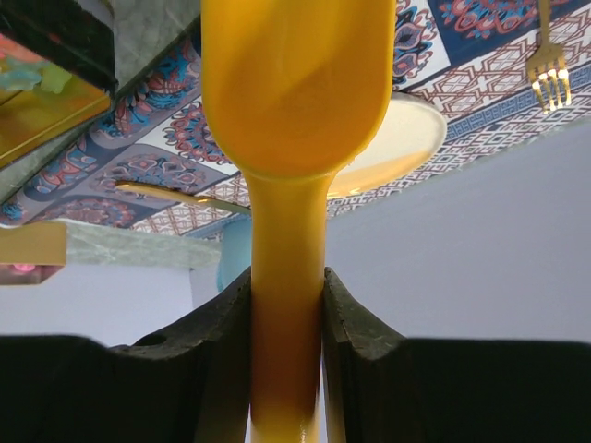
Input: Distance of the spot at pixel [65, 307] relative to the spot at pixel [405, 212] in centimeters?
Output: 58.5 centimeters
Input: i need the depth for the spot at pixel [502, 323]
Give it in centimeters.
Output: 46.2 centimeters
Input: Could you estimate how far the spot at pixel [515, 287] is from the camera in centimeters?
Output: 46.0 centimeters
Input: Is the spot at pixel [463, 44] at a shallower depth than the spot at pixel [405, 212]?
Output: yes
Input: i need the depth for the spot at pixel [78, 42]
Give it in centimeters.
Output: 15.8 centimeters
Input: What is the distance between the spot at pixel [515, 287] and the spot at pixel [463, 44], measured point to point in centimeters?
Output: 33.3 centimeters
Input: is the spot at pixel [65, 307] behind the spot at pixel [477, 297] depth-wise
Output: yes
